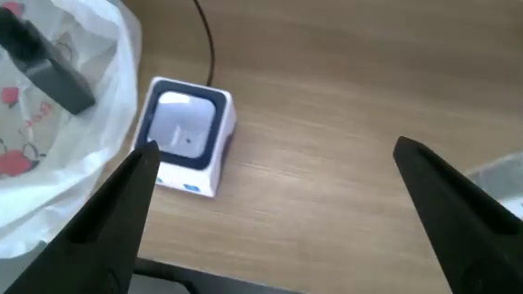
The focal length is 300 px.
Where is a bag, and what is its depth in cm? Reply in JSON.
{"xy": [37, 151], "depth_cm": 37.8}
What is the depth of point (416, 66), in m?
0.423
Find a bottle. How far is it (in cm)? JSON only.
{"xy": [39, 60], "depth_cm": 30.7}
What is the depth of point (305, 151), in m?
0.381
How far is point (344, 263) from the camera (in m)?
0.341
